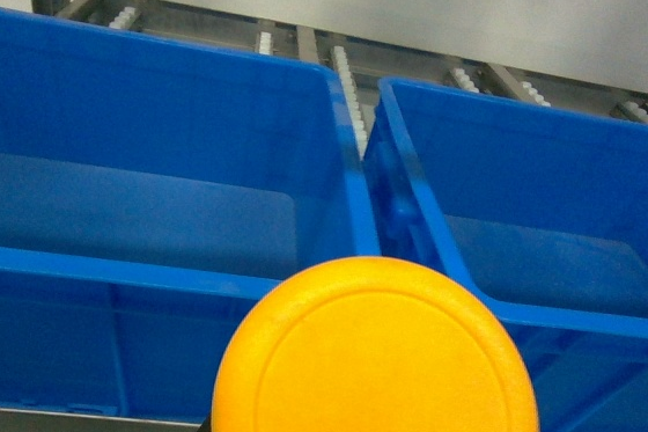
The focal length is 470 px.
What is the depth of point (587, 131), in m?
0.526
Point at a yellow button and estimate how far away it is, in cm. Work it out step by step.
Position in the image: (375, 400)
Endpoints: (213, 394), (534, 394)
Apparent span = 534 - 213 = 321 px
Physical span ≈ 4.4 cm
Distance from the camera = focal length * physical span / apparent span = 470 * 4.4 / 321 = 6.4 cm
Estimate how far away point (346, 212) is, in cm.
33.1
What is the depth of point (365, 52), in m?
1.054
